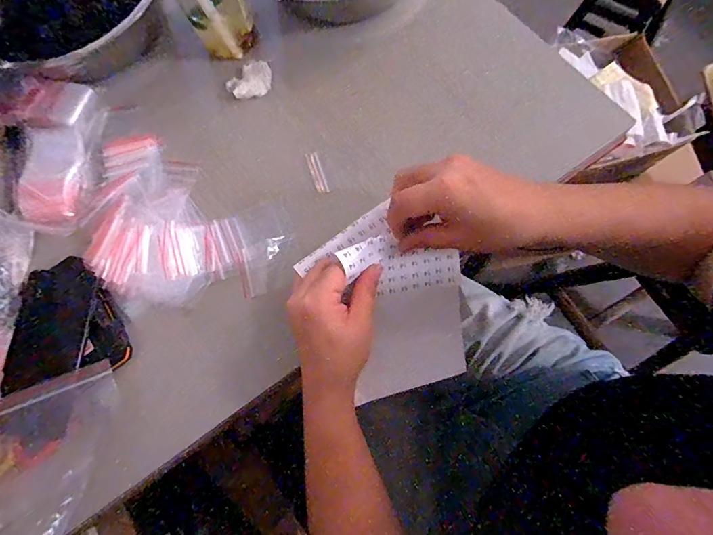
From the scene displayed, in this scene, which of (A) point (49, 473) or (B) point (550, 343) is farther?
(B) point (550, 343)

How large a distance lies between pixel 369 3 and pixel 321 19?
59 millimetres

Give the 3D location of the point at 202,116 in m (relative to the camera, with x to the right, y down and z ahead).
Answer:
(-0.177, -0.173, 0.457)

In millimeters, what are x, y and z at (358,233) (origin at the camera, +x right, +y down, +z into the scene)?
(2, -31, 365)

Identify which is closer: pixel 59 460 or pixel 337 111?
pixel 59 460

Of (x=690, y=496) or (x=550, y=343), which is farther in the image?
(x=550, y=343)

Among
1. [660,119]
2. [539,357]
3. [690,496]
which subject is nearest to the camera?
[690,496]

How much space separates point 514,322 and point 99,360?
47.5 centimetres

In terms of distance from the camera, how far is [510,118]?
0.464 metres

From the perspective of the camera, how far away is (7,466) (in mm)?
338

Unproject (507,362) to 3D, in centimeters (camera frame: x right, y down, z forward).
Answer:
(18.8, 11.9, 49.7)

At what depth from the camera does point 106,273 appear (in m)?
0.389

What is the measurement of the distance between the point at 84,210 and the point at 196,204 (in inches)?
4.68

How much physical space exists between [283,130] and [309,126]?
1.15 inches

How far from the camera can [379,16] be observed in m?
0.470

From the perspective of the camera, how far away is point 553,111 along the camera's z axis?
44.8 centimetres

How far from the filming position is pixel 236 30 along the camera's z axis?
1.491ft

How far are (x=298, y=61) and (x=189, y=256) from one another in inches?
10.19

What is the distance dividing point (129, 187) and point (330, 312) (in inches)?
11.08

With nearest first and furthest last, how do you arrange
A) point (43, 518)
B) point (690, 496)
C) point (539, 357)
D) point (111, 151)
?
point (43, 518) < point (690, 496) < point (111, 151) < point (539, 357)

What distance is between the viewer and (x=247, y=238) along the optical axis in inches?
15.96

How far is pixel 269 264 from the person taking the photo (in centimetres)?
39.6

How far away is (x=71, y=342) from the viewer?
368 millimetres
